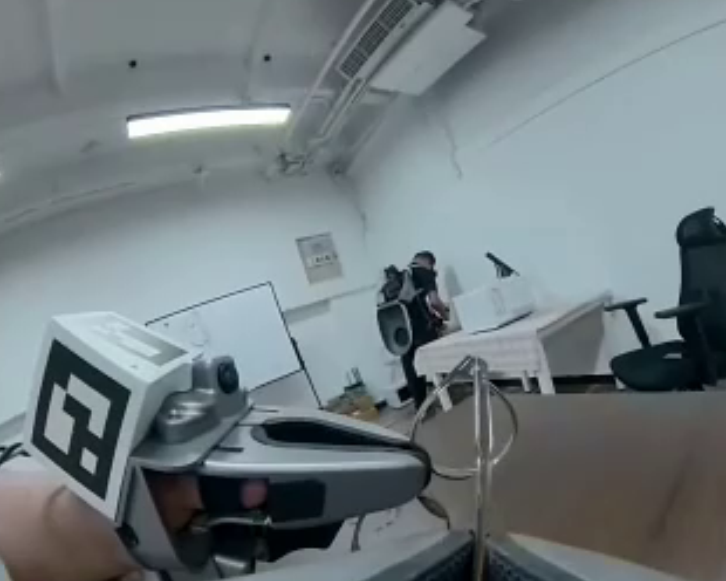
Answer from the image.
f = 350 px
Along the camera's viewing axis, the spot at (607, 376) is 2.1 m out.
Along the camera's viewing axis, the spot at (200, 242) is 4.2 m out.
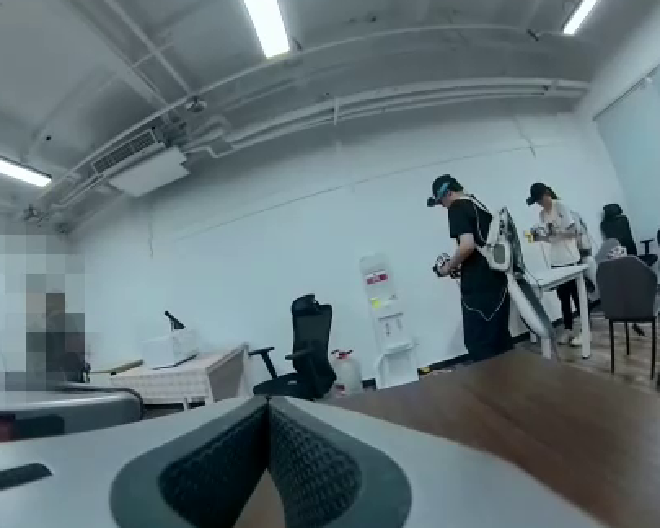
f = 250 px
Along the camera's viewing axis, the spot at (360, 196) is 2.6 m out.
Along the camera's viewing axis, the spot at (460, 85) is 2.2 m out.
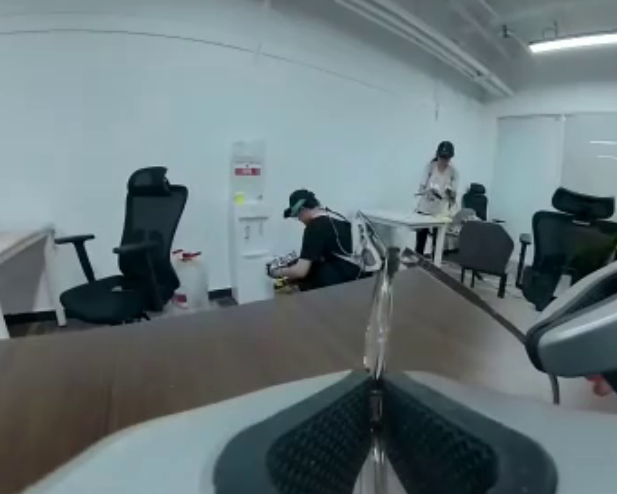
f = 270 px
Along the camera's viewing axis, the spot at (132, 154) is 1.9 m out.
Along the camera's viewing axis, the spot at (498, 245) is 1.7 m out.
